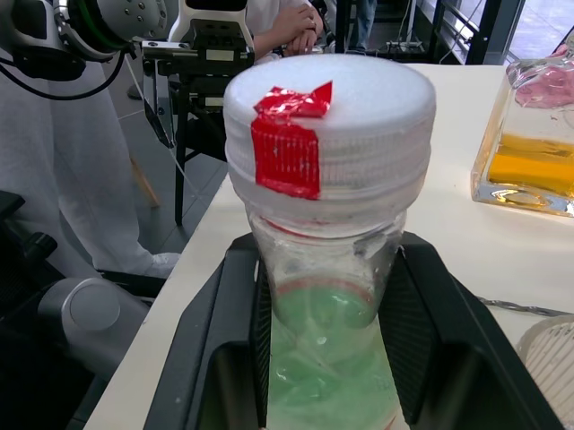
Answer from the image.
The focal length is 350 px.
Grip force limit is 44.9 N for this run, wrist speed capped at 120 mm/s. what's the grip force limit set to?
44.9 N
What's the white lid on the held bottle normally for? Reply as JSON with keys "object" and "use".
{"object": "white lid", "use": "closing the bottle so the contents don't spill"}
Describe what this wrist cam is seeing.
A black gripper holds a clear bottle of green liquid with a white lid over a pale table, with a glass container of amber liquid at right and robot hardware and people in the background.
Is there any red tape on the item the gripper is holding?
Yes, there's a piece of red tape on it.
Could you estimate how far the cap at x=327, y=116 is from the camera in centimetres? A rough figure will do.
It's roughly 5 centimeters from the lens.
